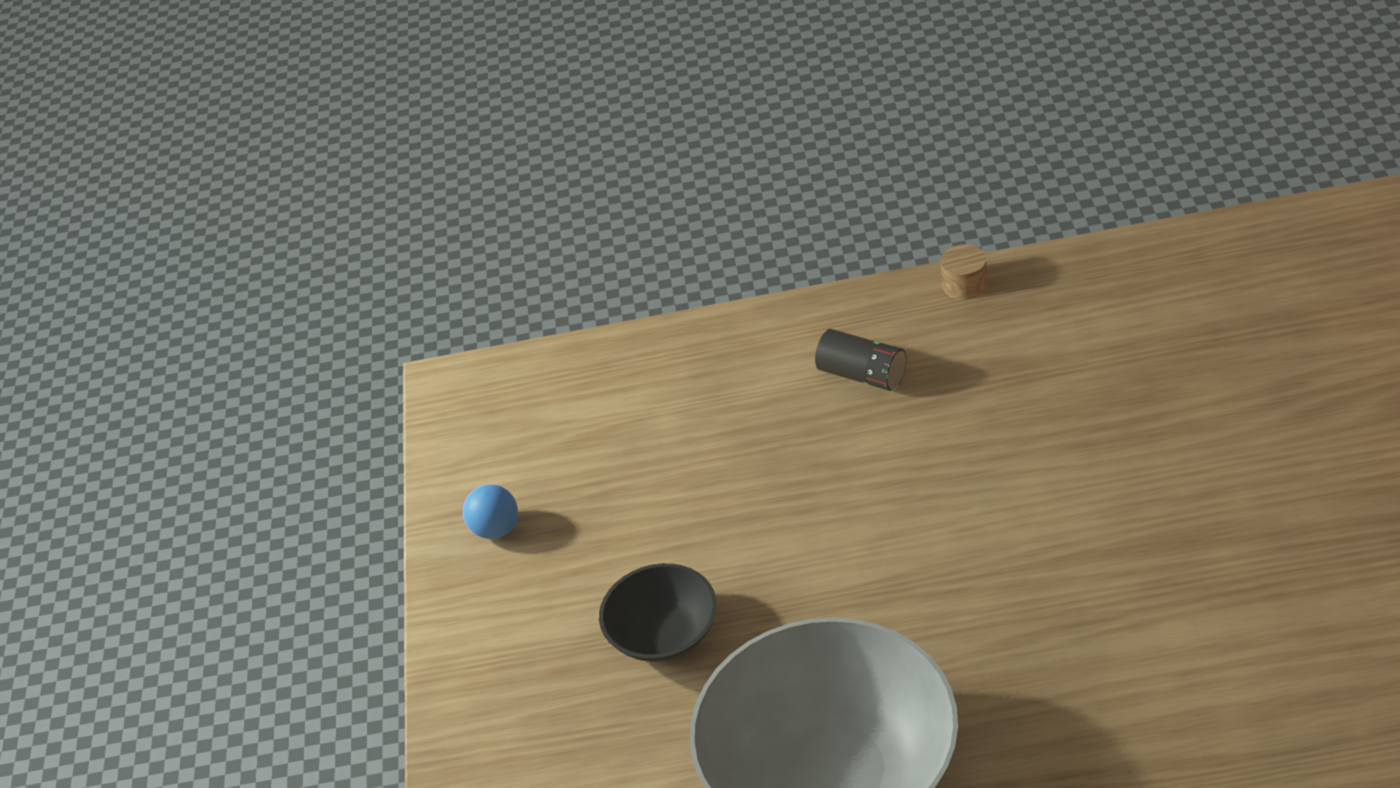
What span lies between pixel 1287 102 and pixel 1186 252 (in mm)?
1523

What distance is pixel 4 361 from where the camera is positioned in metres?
2.994

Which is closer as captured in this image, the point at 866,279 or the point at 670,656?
the point at 670,656

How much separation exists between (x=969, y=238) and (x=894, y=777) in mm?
1689

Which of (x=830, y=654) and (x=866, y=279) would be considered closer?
(x=830, y=654)

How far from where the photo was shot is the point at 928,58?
3.168 m

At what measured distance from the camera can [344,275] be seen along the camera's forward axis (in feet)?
9.885

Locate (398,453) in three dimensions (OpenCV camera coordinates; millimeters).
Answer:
(-413, 82, 2727)

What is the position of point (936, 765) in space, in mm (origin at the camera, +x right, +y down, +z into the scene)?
(146, 229, 1225)

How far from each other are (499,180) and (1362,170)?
1.289 metres

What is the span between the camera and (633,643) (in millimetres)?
1359

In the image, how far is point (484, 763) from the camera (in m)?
1.315

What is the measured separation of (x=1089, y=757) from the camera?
1.247 metres

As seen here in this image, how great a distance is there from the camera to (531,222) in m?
3.033

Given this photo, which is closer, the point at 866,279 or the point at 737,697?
the point at 737,697

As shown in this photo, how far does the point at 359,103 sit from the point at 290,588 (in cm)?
104.4

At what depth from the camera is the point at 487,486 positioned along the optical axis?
56.65 inches
